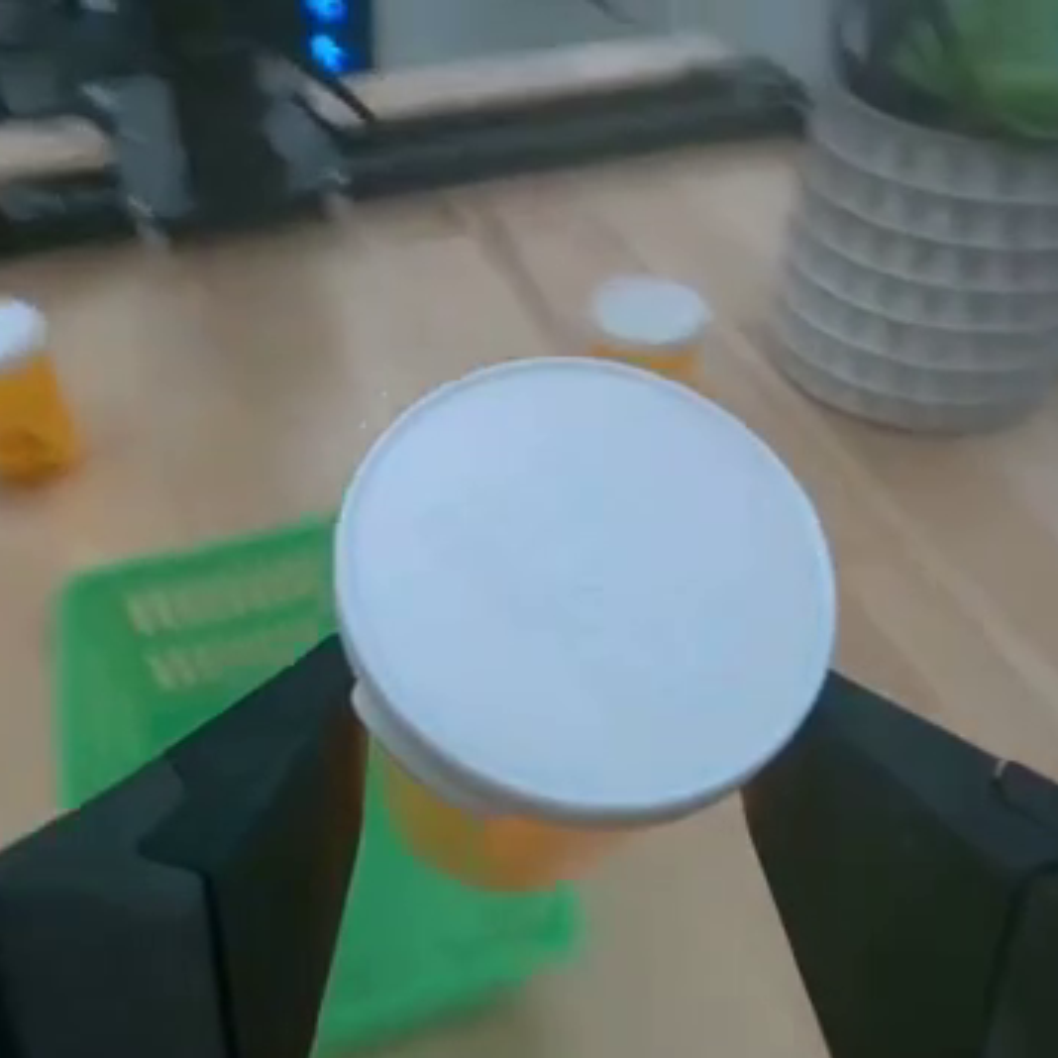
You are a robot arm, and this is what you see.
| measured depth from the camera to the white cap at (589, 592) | 9 cm. |
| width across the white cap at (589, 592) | 4 cm. |
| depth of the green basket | 31 cm. |
